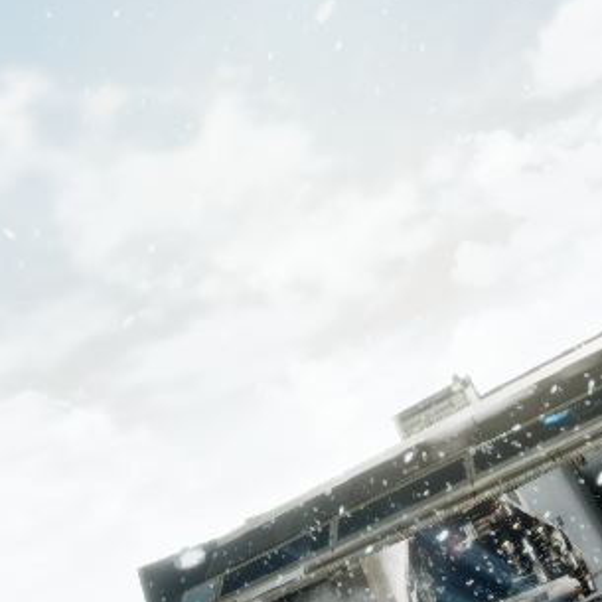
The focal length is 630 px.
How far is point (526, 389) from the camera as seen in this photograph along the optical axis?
49.2 feet

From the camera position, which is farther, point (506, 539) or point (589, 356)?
point (506, 539)

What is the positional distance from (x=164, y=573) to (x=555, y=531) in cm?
1272

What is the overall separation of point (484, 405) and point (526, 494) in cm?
430

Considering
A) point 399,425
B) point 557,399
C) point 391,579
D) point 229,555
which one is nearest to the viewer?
point 391,579

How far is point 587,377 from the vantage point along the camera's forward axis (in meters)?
13.9

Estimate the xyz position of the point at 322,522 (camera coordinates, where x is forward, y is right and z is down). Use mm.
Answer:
(16572, 538, 5283)

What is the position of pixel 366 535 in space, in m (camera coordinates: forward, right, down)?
(14.37, 1.39, 4.86)

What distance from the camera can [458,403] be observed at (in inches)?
738

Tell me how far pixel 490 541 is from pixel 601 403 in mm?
5457

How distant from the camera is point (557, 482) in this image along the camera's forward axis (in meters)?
11.7

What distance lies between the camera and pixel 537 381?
14915 millimetres

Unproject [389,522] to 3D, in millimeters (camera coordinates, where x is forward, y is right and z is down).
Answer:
(14148, 1872, 4510)

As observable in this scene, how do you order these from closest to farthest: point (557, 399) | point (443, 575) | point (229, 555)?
1. point (557, 399)
2. point (229, 555)
3. point (443, 575)

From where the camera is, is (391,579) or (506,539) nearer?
(391,579)

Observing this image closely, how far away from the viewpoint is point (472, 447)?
14.8 meters

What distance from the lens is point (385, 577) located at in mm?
13113

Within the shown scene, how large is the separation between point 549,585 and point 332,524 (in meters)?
6.88

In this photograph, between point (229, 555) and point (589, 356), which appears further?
point (229, 555)

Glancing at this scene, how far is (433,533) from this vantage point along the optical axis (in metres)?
23.2

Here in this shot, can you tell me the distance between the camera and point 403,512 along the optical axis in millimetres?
14059

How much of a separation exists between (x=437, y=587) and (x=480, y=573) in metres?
1.61

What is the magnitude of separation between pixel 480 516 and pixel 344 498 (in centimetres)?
647
